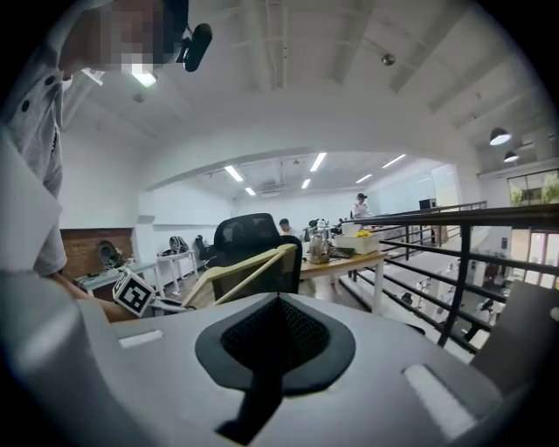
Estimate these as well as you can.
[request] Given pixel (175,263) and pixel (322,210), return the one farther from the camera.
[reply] pixel (322,210)
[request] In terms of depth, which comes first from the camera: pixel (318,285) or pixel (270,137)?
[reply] pixel (270,137)
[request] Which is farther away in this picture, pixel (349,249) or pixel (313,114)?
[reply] pixel (313,114)
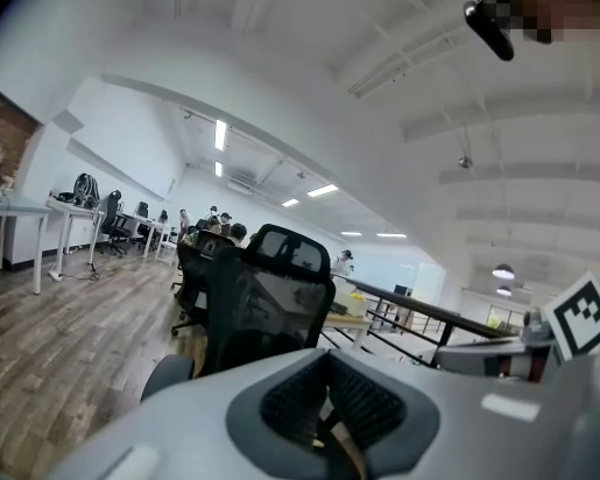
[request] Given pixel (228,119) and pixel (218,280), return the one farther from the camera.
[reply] pixel (228,119)
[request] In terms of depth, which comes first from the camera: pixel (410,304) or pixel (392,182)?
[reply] pixel (410,304)
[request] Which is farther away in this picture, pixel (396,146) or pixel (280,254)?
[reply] pixel (396,146)
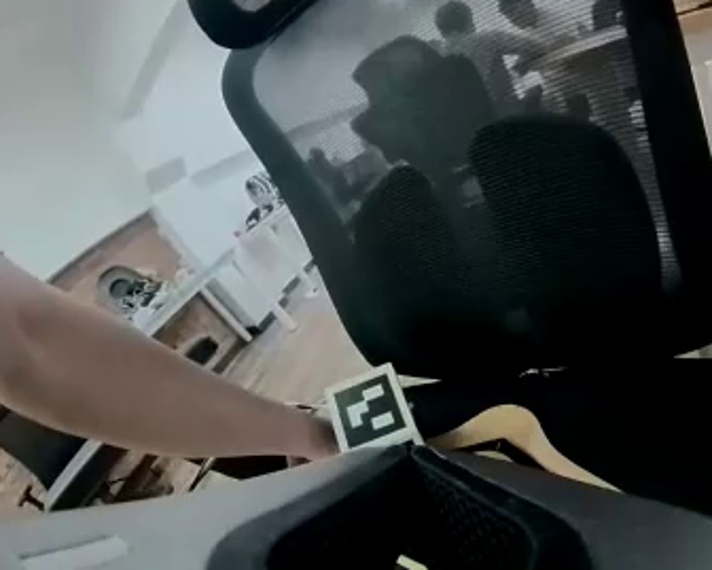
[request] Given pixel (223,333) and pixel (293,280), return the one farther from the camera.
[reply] pixel (293,280)
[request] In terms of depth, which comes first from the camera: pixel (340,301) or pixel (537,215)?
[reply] pixel (537,215)
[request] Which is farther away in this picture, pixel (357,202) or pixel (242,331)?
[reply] pixel (242,331)
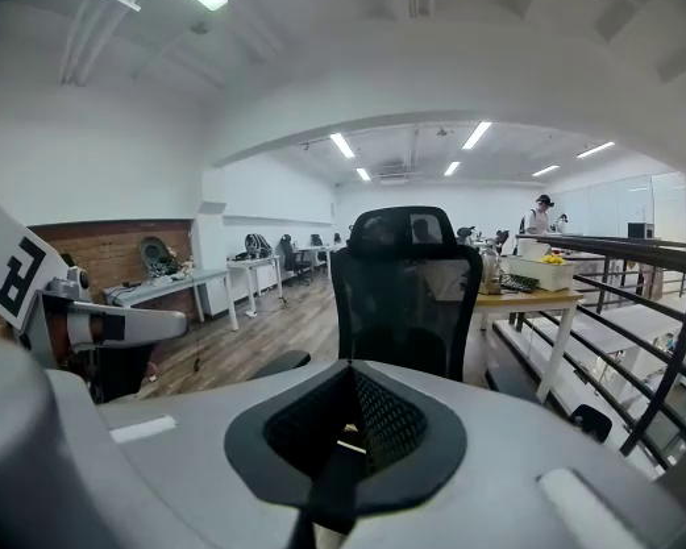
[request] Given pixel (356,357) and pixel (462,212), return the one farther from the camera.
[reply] pixel (462,212)
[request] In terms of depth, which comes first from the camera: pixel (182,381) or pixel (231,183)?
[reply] pixel (182,381)
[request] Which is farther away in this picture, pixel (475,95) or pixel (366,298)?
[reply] pixel (475,95)
